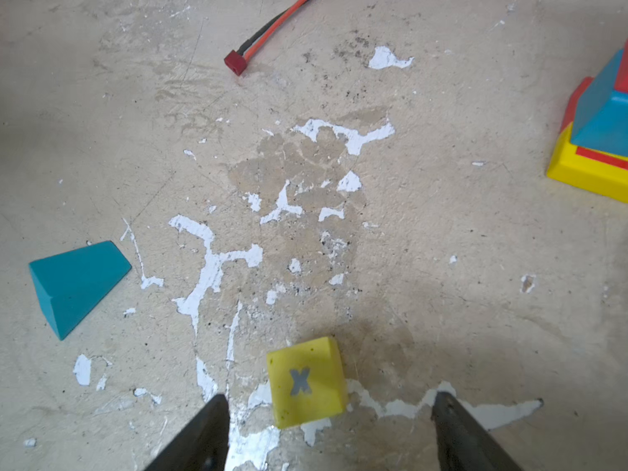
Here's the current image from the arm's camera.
what sideways move puts the gripper in line with the yellow block at (304, 369)? Round it. Say it as you would aloud.
One centimetre to the left
How far away does the yellow block at (304, 369) sit from the point where this was shot? Round it. Say it as you would aloud.
Twelve centimetres
